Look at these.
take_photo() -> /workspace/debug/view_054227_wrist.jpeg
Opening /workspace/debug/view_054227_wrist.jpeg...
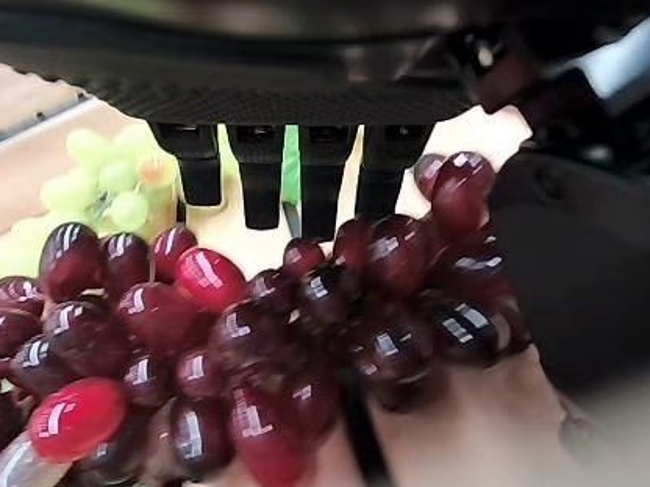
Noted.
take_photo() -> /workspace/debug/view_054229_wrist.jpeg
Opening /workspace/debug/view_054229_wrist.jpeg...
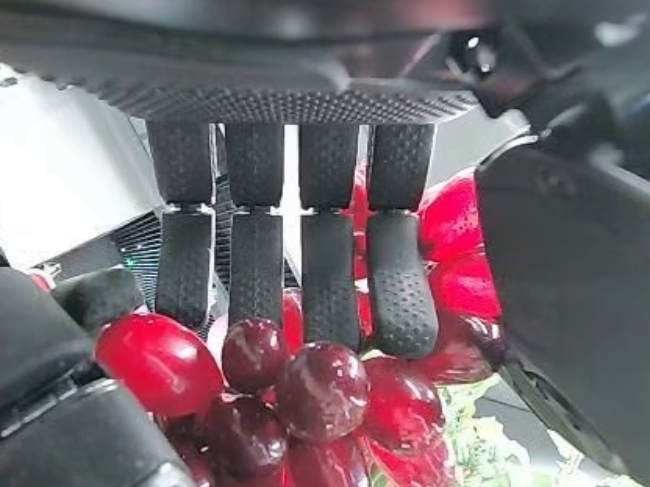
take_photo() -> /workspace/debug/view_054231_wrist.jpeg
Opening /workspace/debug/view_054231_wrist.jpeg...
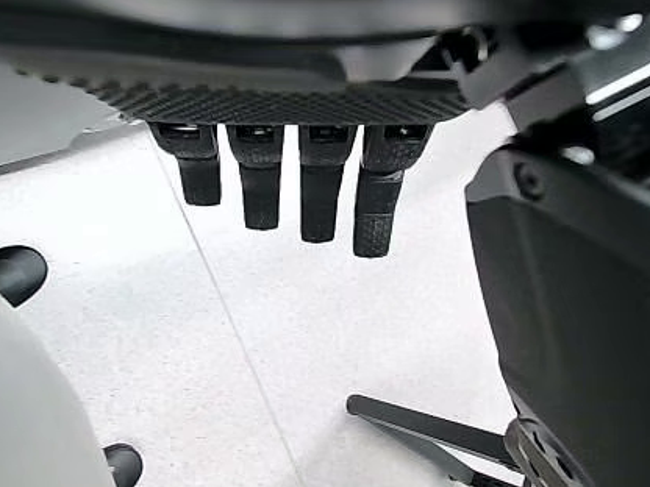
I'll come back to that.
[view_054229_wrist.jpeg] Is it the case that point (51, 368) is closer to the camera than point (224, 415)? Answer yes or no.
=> yes
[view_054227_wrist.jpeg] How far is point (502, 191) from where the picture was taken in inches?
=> about 2.8 inches
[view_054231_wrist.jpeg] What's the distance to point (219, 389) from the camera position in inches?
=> about 24.5 inches
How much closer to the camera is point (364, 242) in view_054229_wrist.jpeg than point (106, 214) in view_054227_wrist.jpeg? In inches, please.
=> 5.0 inches
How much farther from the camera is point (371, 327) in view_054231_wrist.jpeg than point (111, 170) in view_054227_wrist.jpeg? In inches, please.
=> 20.8 inches
